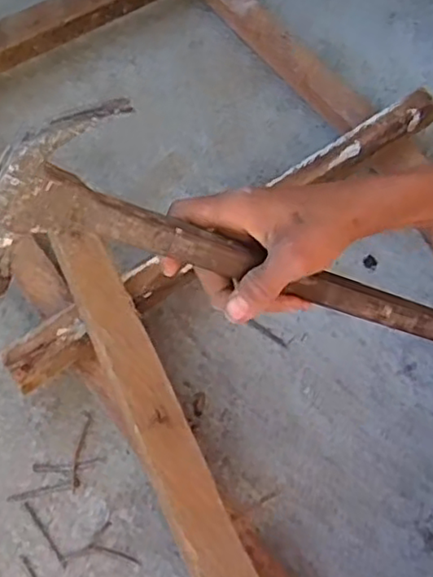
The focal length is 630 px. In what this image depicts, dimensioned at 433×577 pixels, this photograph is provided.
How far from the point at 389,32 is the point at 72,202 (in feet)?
2.65

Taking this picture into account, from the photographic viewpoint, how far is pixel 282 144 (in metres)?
0.90

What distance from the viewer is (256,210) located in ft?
1.31

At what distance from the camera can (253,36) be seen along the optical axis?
3.097 feet

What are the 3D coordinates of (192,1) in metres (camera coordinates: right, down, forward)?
(-0.041, -0.487, 1.008)

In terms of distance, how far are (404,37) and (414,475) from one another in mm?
659

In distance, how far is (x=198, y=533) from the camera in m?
0.61

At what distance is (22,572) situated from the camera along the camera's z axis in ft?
2.31

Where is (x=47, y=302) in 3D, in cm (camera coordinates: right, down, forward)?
(-19.8, 1.1, 76.9)

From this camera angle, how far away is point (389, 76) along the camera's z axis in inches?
36.79

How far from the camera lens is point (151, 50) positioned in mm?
995

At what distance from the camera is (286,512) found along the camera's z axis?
0.71 metres

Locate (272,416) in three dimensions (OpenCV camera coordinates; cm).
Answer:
(6.4, 13.7, 75.3)

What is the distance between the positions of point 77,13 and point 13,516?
26.34 inches

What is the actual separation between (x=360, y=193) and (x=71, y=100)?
0.67 meters

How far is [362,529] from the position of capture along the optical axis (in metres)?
0.70
